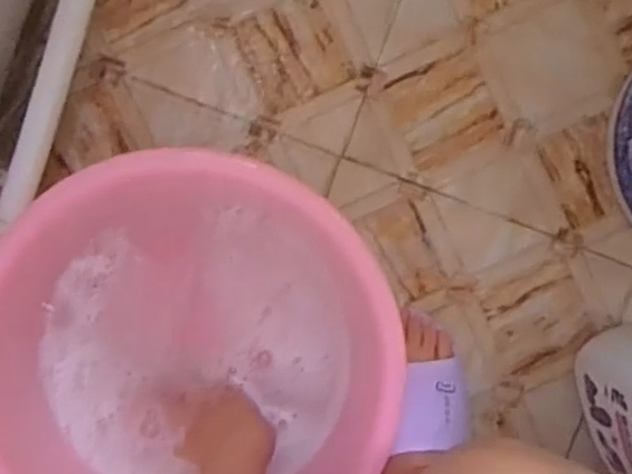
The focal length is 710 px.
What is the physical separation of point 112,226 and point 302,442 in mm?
253

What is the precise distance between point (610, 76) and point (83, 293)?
513 millimetres

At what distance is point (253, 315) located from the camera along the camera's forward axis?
625 millimetres

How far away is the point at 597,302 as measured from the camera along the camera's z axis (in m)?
0.655

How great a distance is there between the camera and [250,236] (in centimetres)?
62.4

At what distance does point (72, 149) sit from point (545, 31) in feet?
1.449

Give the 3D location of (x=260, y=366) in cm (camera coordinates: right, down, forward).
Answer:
(-5.0, 11.6, 62.9)

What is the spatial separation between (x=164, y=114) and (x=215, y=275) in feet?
0.503

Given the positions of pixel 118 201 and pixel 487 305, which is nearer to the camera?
pixel 118 201

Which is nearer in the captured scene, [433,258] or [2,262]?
[2,262]

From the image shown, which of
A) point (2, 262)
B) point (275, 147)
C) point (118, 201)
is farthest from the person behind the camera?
point (275, 147)

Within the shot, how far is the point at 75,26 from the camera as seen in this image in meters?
0.583

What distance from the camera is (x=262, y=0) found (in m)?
0.649

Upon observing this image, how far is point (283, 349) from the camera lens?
0.628 meters

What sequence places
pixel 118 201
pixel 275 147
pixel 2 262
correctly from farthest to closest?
pixel 275 147 → pixel 118 201 → pixel 2 262

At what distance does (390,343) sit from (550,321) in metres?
0.198

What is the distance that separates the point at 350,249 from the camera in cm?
54.9

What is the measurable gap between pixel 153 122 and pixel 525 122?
1.115ft

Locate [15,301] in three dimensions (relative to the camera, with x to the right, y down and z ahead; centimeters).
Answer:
(-23.5, 5.0, 55.2)

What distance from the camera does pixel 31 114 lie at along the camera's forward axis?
58.3 cm

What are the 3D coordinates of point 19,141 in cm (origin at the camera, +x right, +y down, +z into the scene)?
(-24.1, -7.8, 58.0)

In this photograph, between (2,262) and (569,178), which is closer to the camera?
(2,262)

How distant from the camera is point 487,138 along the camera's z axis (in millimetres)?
657
